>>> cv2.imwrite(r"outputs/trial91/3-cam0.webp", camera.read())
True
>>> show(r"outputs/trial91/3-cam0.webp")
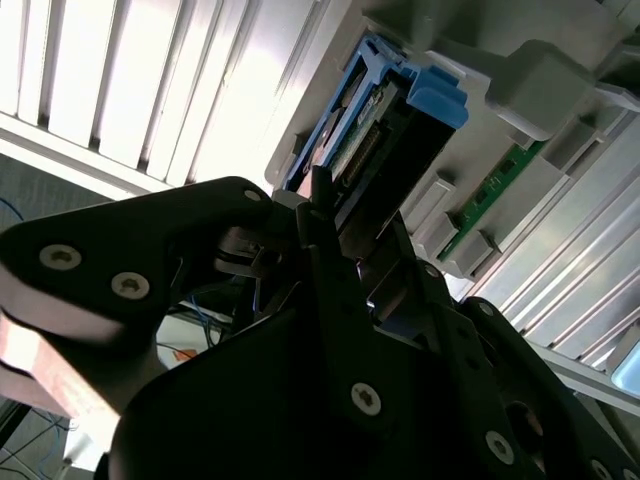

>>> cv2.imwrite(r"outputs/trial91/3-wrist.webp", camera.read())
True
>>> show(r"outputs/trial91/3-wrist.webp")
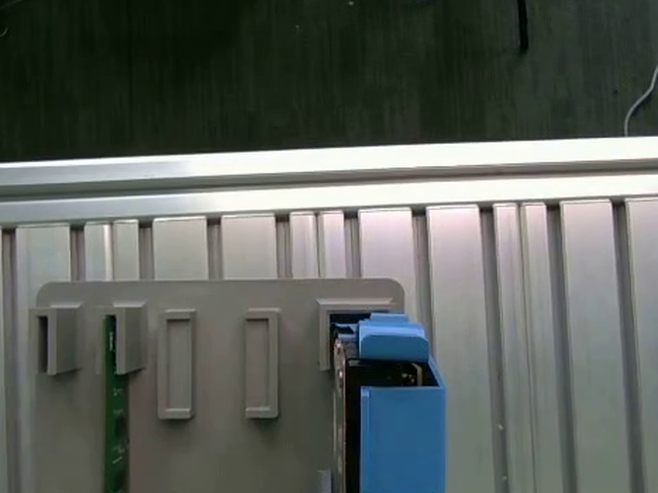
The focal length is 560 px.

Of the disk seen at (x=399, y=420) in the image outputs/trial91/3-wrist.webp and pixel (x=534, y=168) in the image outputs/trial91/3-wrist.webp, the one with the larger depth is pixel (x=534, y=168) in the image outputs/trial91/3-wrist.webp.
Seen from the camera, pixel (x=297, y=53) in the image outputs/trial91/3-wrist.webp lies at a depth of 1189 mm.
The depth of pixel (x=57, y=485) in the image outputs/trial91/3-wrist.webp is 303 mm.
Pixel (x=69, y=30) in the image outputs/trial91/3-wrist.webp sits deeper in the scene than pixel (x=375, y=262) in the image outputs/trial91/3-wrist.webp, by 875 mm.
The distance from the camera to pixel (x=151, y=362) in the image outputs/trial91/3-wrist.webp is 306 mm.
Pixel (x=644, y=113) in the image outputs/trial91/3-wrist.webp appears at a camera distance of 1179 mm.
